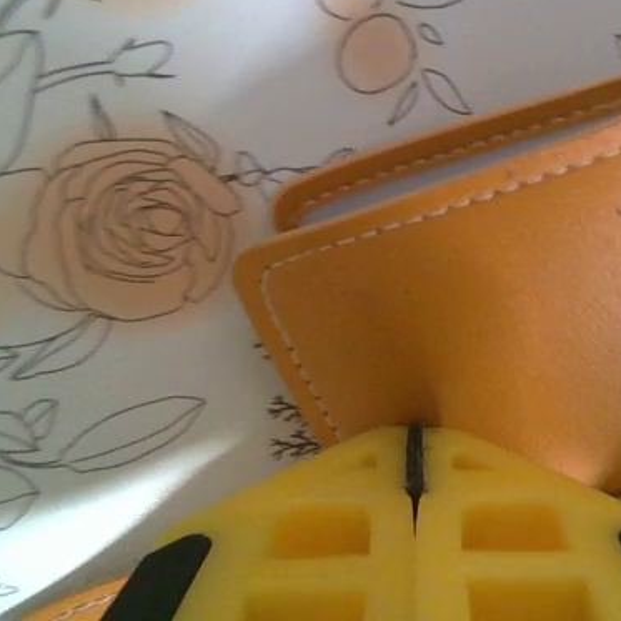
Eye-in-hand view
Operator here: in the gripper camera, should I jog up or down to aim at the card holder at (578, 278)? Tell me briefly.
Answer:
Go up to aim at the card holder at (578, 278).
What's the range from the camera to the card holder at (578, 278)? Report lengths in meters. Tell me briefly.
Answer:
That's 0.083 m.
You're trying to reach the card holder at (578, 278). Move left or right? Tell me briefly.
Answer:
Right, judging by the image.
